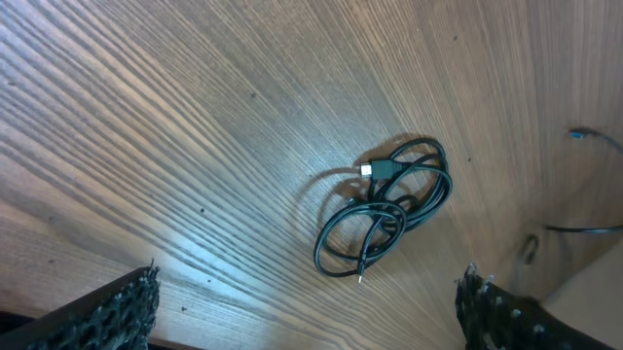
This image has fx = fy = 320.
the spot at pixel column 63, row 167 depth	0.212 metres.
the spot at pixel column 150, row 194 depth	0.246 metres.
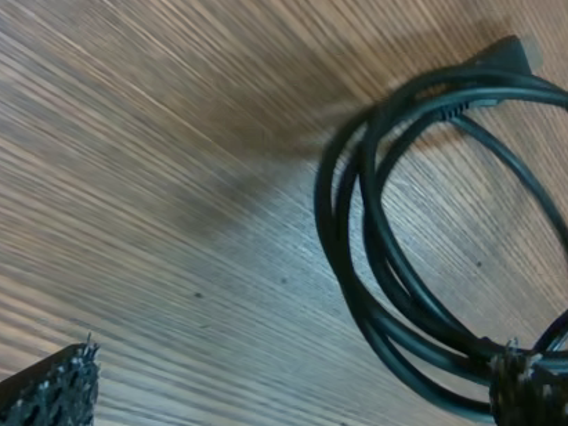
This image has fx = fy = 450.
the spot at pixel column 18, row 82 depth	0.126 metres.
the spot at pixel column 245, row 71 depth	0.148 metres.
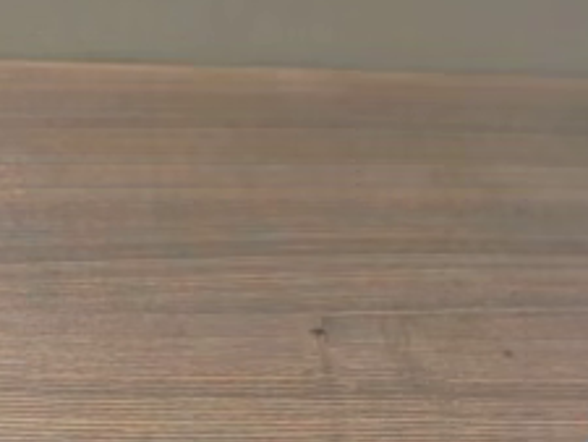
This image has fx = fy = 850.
the spot at pixel column 427, row 385 depth	0.364 metres.
the spot at pixel column 69, row 215 depth	0.437 metres.
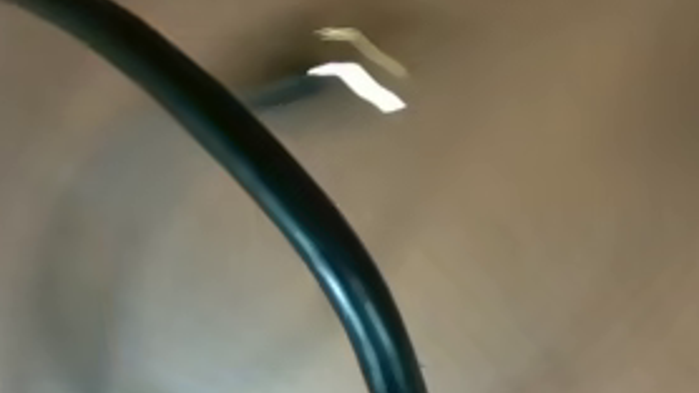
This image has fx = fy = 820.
the spot at pixel column 604, row 51 depth	0.145 metres.
the spot at pixel column 335, row 142 depth	0.163 metres.
